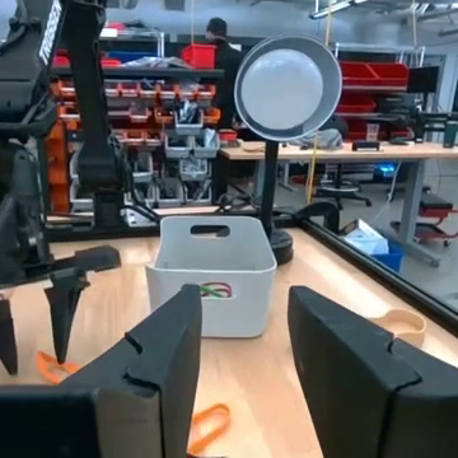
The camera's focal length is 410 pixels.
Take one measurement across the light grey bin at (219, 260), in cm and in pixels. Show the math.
Physical size ~ 12.6 cm
Opposite edges: (146, 277), (272, 277)
Apparent size = 272 - 146 = 126 px
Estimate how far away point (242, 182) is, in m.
3.168
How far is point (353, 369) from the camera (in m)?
0.070
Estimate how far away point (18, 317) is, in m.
0.475
